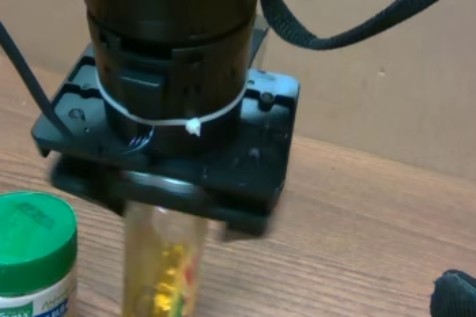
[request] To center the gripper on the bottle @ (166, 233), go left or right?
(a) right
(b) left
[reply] (b) left
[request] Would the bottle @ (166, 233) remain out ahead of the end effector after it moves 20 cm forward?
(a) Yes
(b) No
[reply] (b) No
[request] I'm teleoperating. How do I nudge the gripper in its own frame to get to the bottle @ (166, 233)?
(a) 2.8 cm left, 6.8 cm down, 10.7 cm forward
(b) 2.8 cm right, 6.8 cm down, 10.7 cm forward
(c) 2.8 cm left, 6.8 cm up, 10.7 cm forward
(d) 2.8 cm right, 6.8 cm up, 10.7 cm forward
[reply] (a) 2.8 cm left, 6.8 cm down, 10.7 cm forward
